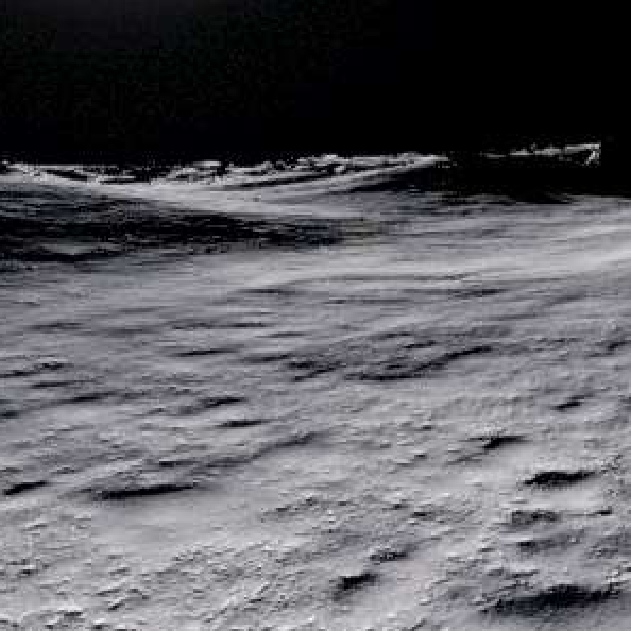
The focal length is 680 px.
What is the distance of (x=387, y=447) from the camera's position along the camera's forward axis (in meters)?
7.05

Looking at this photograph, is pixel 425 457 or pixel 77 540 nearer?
pixel 77 540

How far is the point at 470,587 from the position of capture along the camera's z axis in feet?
14.1

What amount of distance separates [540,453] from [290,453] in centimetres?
263

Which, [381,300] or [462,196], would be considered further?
[462,196]

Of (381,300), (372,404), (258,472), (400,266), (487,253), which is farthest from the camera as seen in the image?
(487,253)

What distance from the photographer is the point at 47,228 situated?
2624 centimetres

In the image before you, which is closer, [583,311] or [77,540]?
[77,540]

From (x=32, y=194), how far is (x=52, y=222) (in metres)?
5.76

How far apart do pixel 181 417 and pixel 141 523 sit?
3.01 m

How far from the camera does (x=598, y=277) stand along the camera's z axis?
15404 mm

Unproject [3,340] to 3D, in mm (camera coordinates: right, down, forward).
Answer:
(-5782, 586, 14180)

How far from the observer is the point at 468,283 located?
16.8 metres

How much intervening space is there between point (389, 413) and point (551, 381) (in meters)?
2.31

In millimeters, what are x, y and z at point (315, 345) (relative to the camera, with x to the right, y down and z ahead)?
(69, 566, 12200)

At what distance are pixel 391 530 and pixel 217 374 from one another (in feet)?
19.9

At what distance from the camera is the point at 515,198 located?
3677 centimetres

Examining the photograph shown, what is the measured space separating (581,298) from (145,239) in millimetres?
16180

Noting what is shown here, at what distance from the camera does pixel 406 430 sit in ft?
24.6

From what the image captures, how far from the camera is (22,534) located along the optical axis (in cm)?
614

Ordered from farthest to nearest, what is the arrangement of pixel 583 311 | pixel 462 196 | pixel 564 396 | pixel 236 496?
pixel 462 196
pixel 583 311
pixel 564 396
pixel 236 496

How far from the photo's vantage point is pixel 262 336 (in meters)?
13.2

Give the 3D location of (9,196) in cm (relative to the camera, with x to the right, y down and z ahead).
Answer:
(-1231, -470, 3159)
